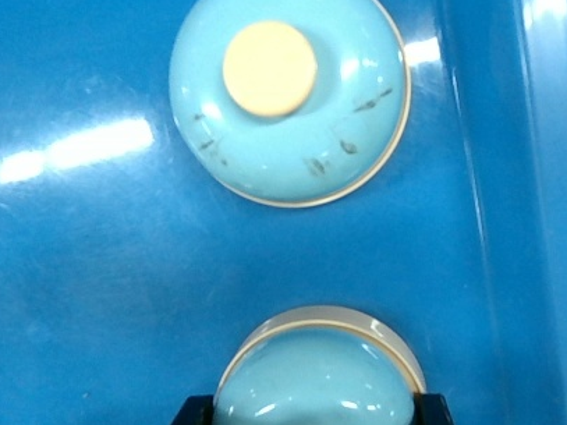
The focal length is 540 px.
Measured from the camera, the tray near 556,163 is one hundred sixteen millimetres away.
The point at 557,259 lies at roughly one hundred nineteen millimetres from the camera.
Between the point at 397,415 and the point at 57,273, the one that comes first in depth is the point at 397,415.
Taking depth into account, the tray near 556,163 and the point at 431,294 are fifty-five millimetres apart.
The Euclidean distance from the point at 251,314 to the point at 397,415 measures fifty-six millimetres.
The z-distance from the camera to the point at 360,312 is one hundred fifty-nine millimetres.
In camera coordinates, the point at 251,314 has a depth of one hundred sixty-seven millimetres.
